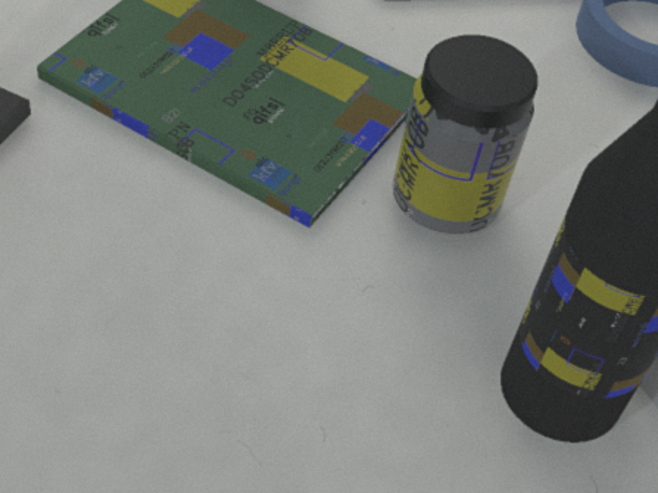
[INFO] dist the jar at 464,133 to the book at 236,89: 16.2 centimeters.
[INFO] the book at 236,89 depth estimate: 64.0 centimeters.
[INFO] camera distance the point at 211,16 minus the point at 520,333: 16.9 centimeters.
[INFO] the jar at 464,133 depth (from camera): 53.8 centimeters.
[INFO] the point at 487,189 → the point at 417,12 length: 19.5 centimeters.
